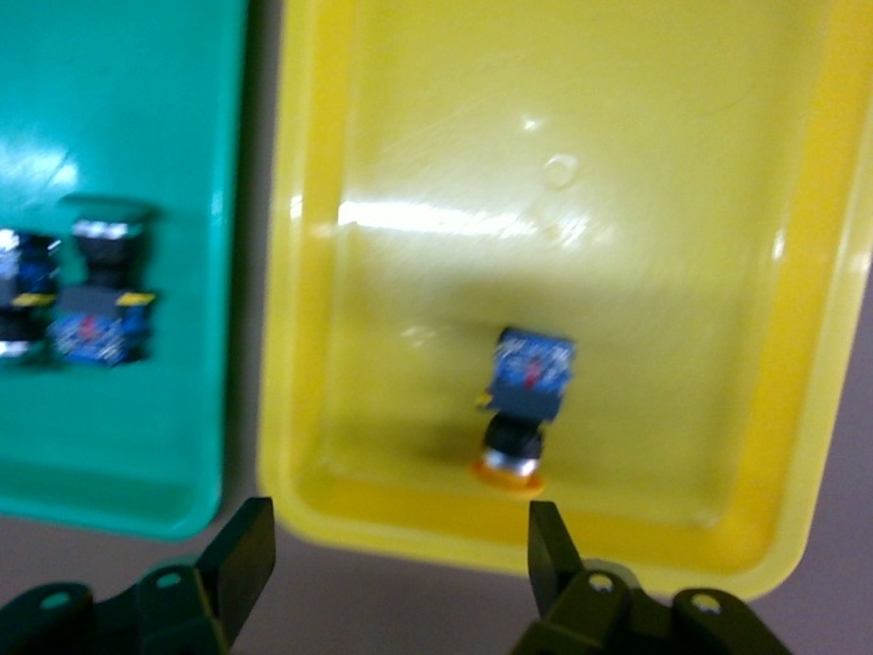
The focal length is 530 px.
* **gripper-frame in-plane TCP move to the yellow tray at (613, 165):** 9.6 cm to the right / 12.8 cm up
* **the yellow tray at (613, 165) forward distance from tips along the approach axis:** 10.6 cm
